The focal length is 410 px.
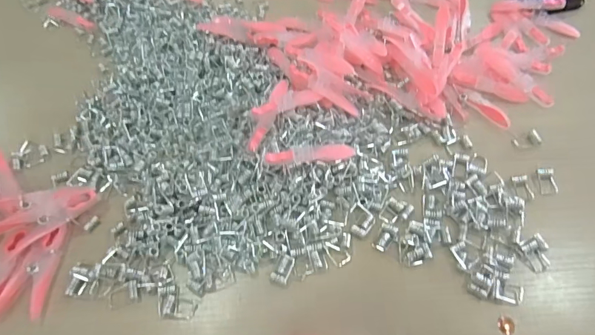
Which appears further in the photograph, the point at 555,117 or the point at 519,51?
the point at 555,117

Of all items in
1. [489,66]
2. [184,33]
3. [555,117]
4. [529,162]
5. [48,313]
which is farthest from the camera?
[555,117]

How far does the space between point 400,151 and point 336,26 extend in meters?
0.145

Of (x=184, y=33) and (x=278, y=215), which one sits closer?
(x=278, y=215)

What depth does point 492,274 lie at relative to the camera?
0.307m

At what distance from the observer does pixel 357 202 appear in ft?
1.117

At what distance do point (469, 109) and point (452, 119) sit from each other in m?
0.022

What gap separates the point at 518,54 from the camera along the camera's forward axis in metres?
0.425

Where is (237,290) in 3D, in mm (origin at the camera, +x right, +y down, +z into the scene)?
(-45, 94, 322)

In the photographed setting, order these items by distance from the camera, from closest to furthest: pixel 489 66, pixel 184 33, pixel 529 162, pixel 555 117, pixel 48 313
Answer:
1. pixel 48 313
2. pixel 529 162
3. pixel 489 66
4. pixel 184 33
5. pixel 555 117

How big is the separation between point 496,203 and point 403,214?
81 millimetres

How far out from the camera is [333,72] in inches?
15.37

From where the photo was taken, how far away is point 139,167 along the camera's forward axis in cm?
37.6

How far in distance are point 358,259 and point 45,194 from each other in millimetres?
266

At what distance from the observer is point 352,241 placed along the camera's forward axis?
33.6 cm

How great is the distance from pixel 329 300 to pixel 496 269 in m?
0.129

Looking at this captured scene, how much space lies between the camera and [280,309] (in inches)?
12.46

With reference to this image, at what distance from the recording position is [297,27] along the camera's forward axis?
469 millimetres

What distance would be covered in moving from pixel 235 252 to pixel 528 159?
10.71 inches

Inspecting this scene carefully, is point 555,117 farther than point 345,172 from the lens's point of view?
Yes

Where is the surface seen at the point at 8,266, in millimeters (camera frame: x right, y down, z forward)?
(-224, 76, 332)

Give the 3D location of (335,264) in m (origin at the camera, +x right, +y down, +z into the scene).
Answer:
(0.031, 0.076, 0.326)

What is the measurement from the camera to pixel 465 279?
314 mm
